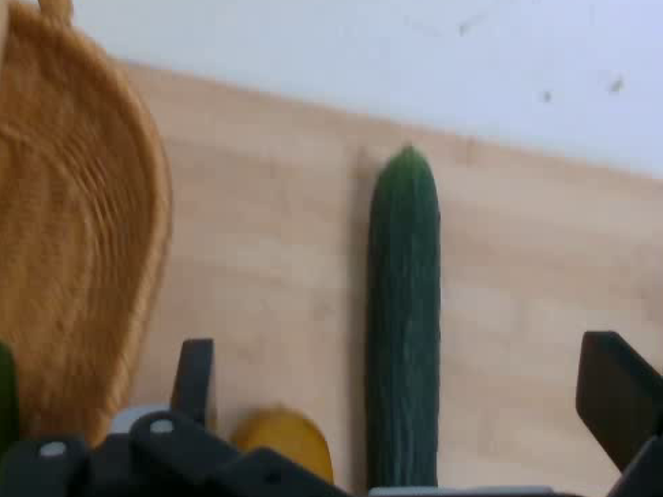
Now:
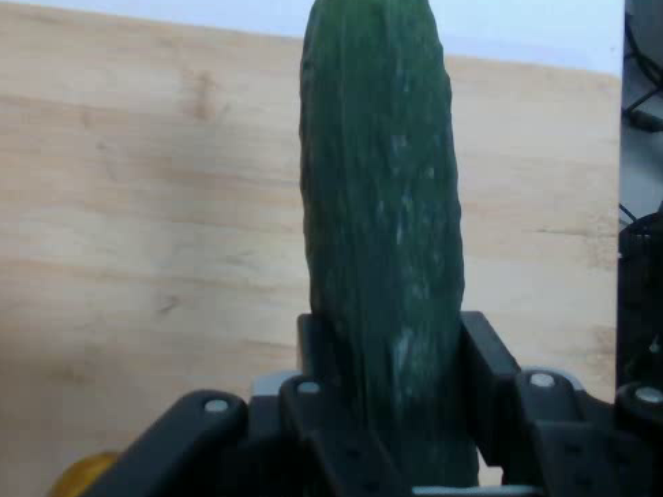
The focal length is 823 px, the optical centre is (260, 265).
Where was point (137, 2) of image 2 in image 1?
[313, 89]
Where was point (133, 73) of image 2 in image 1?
[307, 140]
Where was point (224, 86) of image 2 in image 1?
[374, 157]
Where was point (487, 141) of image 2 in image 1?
[571, 219]
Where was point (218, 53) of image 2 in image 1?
[371, 133]
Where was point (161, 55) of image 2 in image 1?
[329, 129]
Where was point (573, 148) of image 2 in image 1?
[637, 232]
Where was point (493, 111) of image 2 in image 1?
[576, 197]
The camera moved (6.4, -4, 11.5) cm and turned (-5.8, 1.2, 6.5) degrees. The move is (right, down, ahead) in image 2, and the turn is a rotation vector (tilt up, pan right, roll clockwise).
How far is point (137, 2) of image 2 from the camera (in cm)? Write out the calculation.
In image 1: (313, 89)
Lens distortion: small
Corrected for the turn = (313, 89) rotated by (5.8, -1.2, -6.5) degrees = (271, -4)
Disparity in x = 271 - 137 = 134 px
Pixels from centre = 271 - 260 = 11 px
Depth = (focal length * move right - pixels from centre * move ahead) / disparity = (823 * 6.4 - 11 * 11.5) / 134 = (5267.2 - 126.5) / 134 = 5140.7 / 134 = 38.4 cm
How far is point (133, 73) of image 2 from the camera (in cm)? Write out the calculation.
In image 1: (307, 140)
Lens distortion: small
Corrected for the turn = (307, 140) rotated by (5.8, -1.2, -6.5) degrees = (271, 50)
Disparity in x = 271 - 133 = 138 px
Pixels from centre = 271 - 260 = 11 px
Depth = (focal length * move right - pixels from centre * move ahead) / disparity = (823 * 6.4 - 11 * 11.5) / 138 = (5267.2 - 126.5) / 138 = 5140.7 / 138 = 37.3 cm
